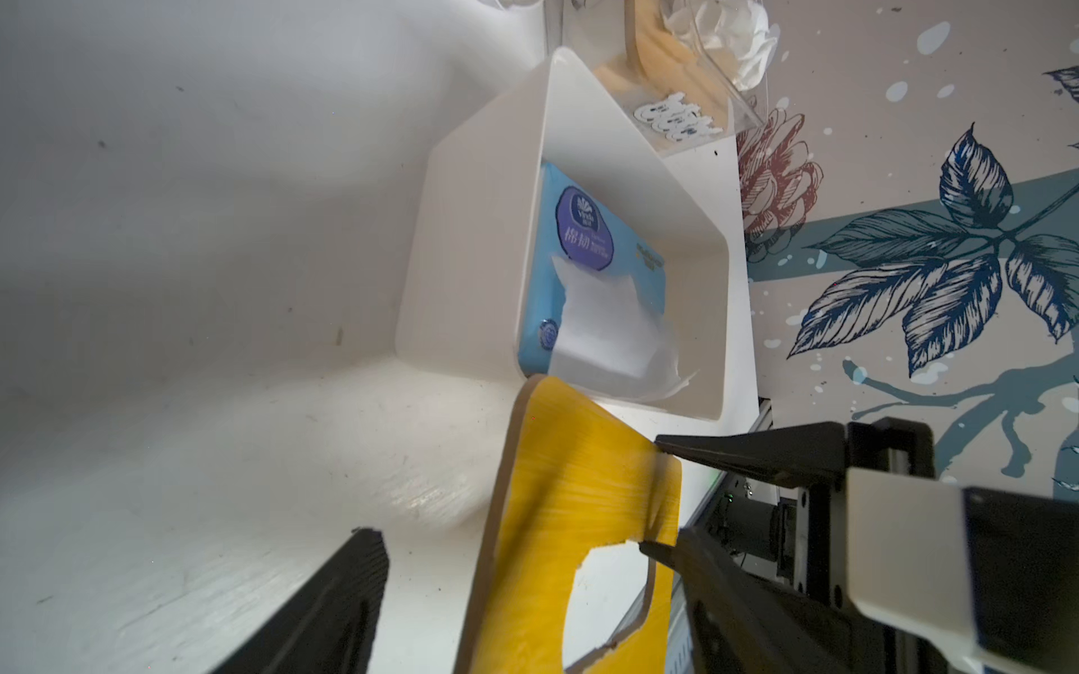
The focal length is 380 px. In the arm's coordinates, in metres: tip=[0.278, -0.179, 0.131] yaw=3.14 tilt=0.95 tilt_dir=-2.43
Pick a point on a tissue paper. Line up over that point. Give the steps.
Tissue paper: pixel (732, 22)
Spot straight below the gripper: (346, 463)
Offset right in the image ~ 0.168 m
Offset up in the image ~ 0.236 m
Image right, in the arm's axes = (cos(yaw), sin(yaw)) = (cos(3.14), sin(3.14)) = (-1.000, 0.002)
Image up, in the arm's axes = (-sin(yaw), cos(yaw)) = (-0.002, -1.000)
Move = offset right * image right + offset up * image up = 0.168 * (-1.000, 0.002) + 0.236 * (-0.002, -1.000) = (-0.168, -0.236) m
Goal = tip + move = (0.278, -0.179) + (-0.168, -0.236) = (0.110, -0.415) m
Distance to move = sqrt((-0.168)**2 + (-0.236)**2) = 0.290 m
Lined up to begin with (within 0.02 m)? 0.290 >= 0.02, so no
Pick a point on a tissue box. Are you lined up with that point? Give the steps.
Tissue box: pixel (582, 232)
Spot straight below the gripper: (346, 463)
Offset right in the image ~ 0.087 m
Offset up in the image ~ 0.106 m
Image right, in the arm's axes = (cos(yaw), sin(yaw)) = (cos(3.14), sin(3.14)) = (-1.000, 0.002)
Image up, in the arm's axes = (-sin(yaw), cos(yaw)) = (-0.002, -1.000)
Move = offset right * image right + offset up * image up = 0.087 * (-1.000, 0.002) + 0.106 * (-0.002, -1.000) = (-0.087, -0.106) m
Goal = tip + move = (0.278, -0.179) + (-0.087, -0.106) = (0.191, -0.285) m
Distance to move = sqrt((-0.087)**2 + (-0.106)**2) = 0.137 m
Lined up (within 0.02 m)? 0.137 >= 0.02, so no
